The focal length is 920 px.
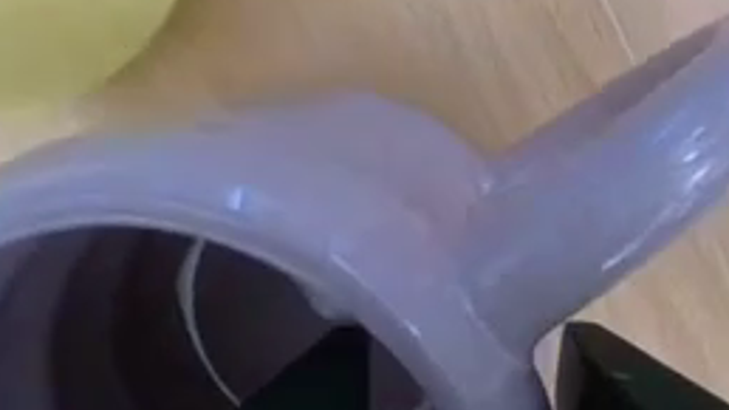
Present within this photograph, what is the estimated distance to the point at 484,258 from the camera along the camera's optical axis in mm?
91

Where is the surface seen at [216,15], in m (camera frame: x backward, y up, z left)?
(-0.238, 0.049, 0.038)

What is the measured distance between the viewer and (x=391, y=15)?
0.758 ft

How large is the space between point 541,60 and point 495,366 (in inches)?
5.95

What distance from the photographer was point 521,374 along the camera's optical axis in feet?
0.30

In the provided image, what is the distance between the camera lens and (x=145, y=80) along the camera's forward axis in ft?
0.80

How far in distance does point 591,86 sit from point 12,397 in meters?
0.16

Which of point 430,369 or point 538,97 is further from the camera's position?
point 538,97

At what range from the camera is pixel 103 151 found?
0.312ft

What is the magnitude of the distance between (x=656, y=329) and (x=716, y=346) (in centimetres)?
1.6

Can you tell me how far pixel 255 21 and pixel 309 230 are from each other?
0.524 ft

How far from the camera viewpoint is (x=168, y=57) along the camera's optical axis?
0.24 meters

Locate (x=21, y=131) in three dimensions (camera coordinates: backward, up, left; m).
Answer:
(-0.247, 0.020, 0.092)

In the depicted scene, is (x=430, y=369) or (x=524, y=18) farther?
(x=524, y=18)

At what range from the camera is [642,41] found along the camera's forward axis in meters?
0.22

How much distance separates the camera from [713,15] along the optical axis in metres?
0.22
